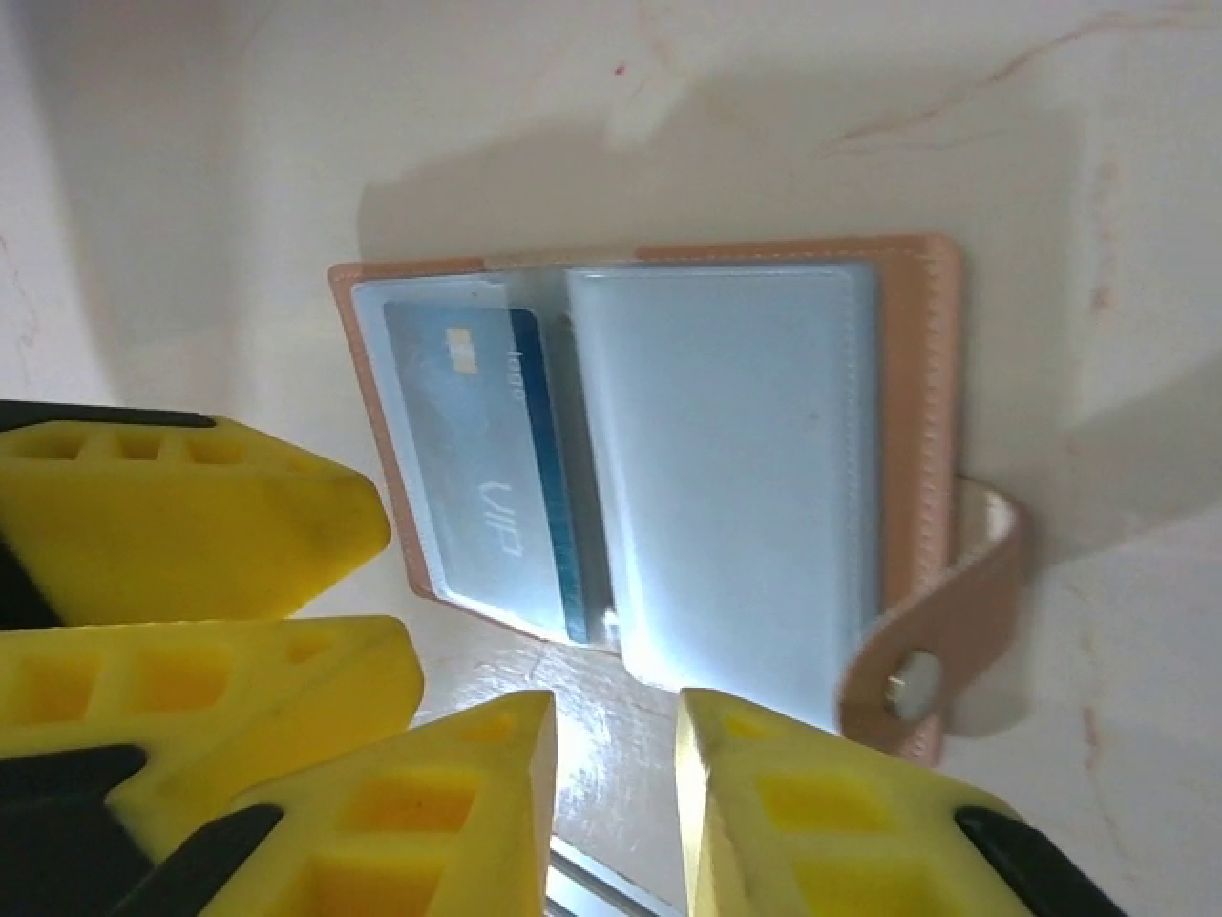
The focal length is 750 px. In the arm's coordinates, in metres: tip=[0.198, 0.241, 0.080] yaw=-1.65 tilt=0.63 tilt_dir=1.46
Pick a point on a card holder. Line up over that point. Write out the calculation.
Card holder: pixel (726, 459)
Where the gripper would land: (808, 531)
Gap right in the picture ≈ -0.018 m
Gap up in the picture ≈ 0.010 m
Picture right, in the arm's axes = (cos(yaw), sin(yaw)) = (cos(-1.65), sin(-1.65)) = (-0.079, -0.997)
Picture up, in the arm's axes = (-sin(yaw), cos(yaw)) = (0.997, -0.079)
Move = gap right · picture right + gap up · picture up = -0.018 · (-0.079, -0.997) + 0.010 · (0.997, -0.079) = (0.011, 0.017) m
Target = tip + move = (0.198, 0.241) + (0.011, 0.017) = (0.209, 0.258) m
Distance to move = √(0.011² + 0.017²) = 0.02025 m
Lined up to begin with (within 0.02 m)? 0.02025 ≥ 0.02, so no
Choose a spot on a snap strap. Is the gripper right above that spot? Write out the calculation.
Snap strap: pixel (936, 660)
Where the gripper would land: (808, 531)
Gap right in the picture ≈ 0.029 m
Gap up in the picture ≈ 0.002 m
Picture right, in the arm's axes = (cos(yaw), sin(yaw)) = (cos(-1.65), sin(-1.65)) = (-0.079, -0.997)
Picture up, in the arm's axes = (-sin(yaw), cos(yaw)) = (0.997, -0.079)
Move = gap right · picture right + gap up · picture up = 0.029 · (-0.079, -0.997) + 0.002 · (0.997, -0.079) = (0.000, -0.029) m
Target = tip + move = (0.198, 0.241) + (0.000, -0.029) = (0.198, 0.212) m
Distance to move = √(0.000² + (-0.029)²) = 0.029 m
Lined up (within 0.02 m)? 0.029 ≥ 0.02, so no
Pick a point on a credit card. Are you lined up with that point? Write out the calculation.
Credit card: pixel (487, 469)
Where the gripper would land: (808, 531)
Gap right in the picture ≈ -0.082 m
Gap up in the picture ≈ -0.012 m (as if seen from straight overhead; perspective puts the point's pixel above the landing spot)
Picture right, in the arm's axes = (cos(yaw), sin(yaw)) = (cos(-1.65), sin(-1.65)) = (-0.079, -0.997)
Picture up, in the arm's axes = (-sin(yaw), cos(yaw)) = (0.997, -0.079)
Move = gap right · picture right + gap up · picture up = -0.082 · (-0.079, -0.997) + (-0.012) · (0.997, -0.079) = (-0.005, 0.083) m
Target = tip + move = (0.198, 0.241) + (-0.005, 0.083) = (0.193, 0.324) m
Distance to move = √((-0.005)² + 0.083²) = 0.083 m
Lined up (within 0.02 m)? 0.083 ≥ 0.02, so no
